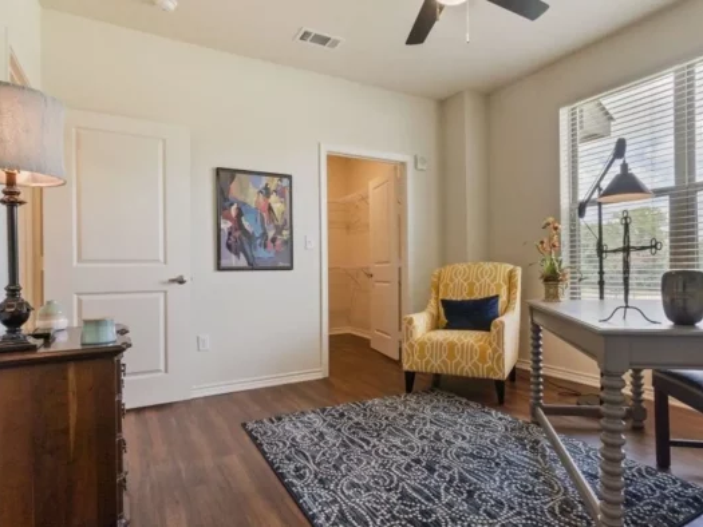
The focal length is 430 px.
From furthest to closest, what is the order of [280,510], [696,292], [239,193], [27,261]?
[239,193] → [27,261] → [280,510] → [696,292]

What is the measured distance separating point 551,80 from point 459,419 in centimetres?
290

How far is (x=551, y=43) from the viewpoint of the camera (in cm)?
315

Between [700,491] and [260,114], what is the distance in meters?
3.62

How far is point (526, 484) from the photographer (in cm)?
179

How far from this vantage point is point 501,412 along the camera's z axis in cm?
269

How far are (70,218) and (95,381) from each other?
1.86m

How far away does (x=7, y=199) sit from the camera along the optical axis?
1521 millimetres

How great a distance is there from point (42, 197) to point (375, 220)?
10.00 feet

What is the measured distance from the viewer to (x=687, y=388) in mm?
1586

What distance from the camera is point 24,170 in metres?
1.45

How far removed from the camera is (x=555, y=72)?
11.5 feet

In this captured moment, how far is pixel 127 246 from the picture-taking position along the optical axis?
3.07m

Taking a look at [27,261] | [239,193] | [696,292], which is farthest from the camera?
[239,193]

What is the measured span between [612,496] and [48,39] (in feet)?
12.8

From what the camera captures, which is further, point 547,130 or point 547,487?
point 547,130

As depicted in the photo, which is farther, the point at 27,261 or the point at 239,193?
the point at 239,193

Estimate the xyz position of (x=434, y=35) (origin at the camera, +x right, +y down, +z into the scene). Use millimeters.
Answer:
(615, -1672, 3092)

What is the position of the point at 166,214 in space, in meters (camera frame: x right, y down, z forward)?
(-1.29, -0.35, 3.17)

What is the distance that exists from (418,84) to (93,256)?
9.86 feet

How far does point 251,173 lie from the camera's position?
11.5 ft

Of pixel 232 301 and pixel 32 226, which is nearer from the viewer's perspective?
pixel 32 226

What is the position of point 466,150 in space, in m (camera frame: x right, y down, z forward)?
(1.13, -1.10, 4.08)
